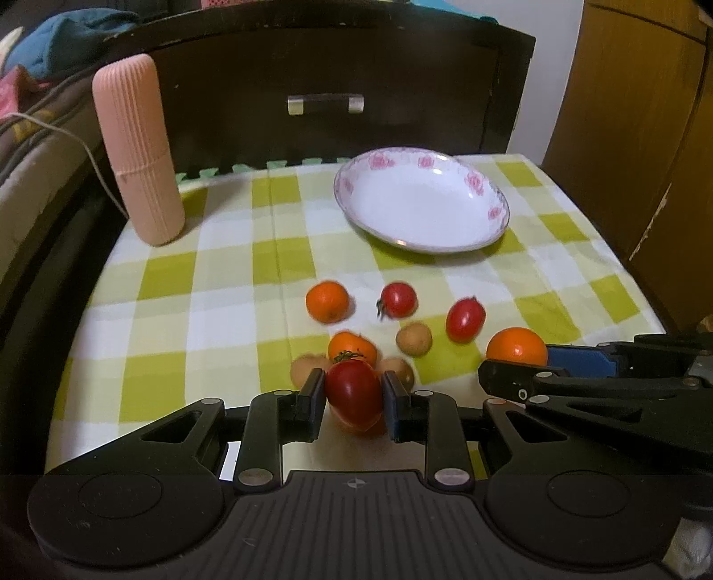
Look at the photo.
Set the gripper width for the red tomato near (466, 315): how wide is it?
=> Just about 3.5 cm.
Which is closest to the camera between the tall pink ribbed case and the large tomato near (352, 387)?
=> Should be the large tomato.
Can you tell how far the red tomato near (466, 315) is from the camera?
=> The red tomato near (466, 315) sits about 24.0 cm away.
